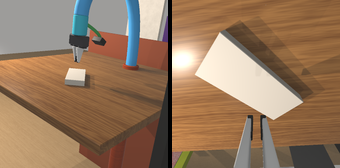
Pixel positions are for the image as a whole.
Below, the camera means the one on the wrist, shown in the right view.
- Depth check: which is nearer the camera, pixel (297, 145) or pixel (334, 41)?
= pixel (334, 41)
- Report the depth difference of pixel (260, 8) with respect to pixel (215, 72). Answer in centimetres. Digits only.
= -2.8
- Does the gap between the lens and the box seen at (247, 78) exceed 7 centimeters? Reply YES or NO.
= YES.
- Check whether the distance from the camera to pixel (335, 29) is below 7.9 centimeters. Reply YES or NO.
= NO.
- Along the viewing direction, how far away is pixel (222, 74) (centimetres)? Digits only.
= 14.7
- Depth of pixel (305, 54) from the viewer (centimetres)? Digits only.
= 15.2
